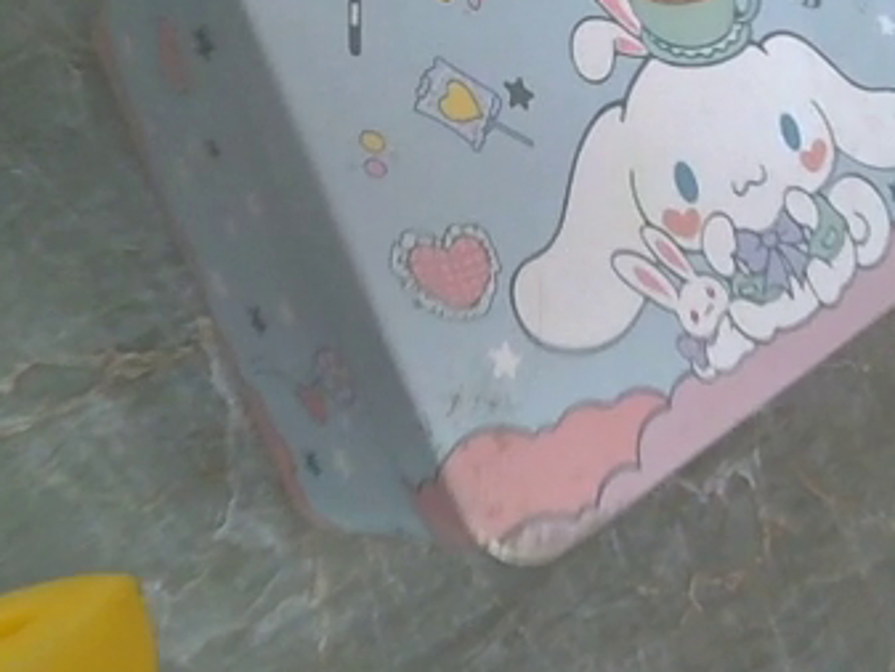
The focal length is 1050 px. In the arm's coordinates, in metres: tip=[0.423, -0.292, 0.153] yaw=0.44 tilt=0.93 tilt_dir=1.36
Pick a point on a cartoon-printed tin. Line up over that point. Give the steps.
Cartoon-printed tin: at (537, 91)
Going straight down, the gripper lands at: (119, 559)
Error right in the image ≈ 0.042 m
Error up in the image ≈ 0.081 m
Image right, in the arm's axes = (cos(yaw), sin(yaw)) = (cos(0.44), sin(0.44)) = (0.905, 0.426)
Image up, in the arm's axes = (-sin(yaw), cos(yaw)) = (-0.426, 0.905)
Move = error right · image right + error up · image up = 0.042 · (0.905, 0.426) + 0.081 · (-0.426, 0.905) = (0.004, 0.091) m
Target = tip + move = (0.423, -0.292) + (0.004, 0.091) = (0.427, -0.201) m
Distance to move = √(0.004² + 0.091²) = 0.091 m
Lined up before the move (within 0.02 m)? 0.091 ≥ 0.02, so no
